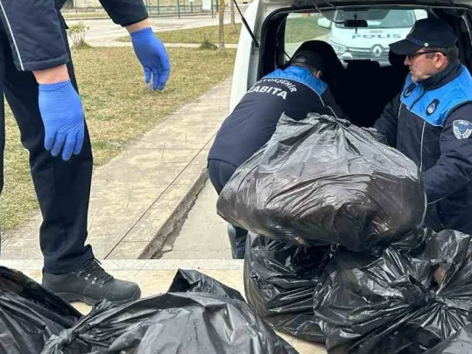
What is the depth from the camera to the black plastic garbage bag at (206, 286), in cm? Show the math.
Edge pixels: (167, 290), (245, 300)
Actual span across the view ~ 24.8 cm
Apparent span = sqrt((245 - 167)**2 + (300 - 290)**2) = 79 px
Focal length ~ 640 px
Depth = focal length * actual span / apparent span = 640 * 24.8 / 79 = 200.9 cm
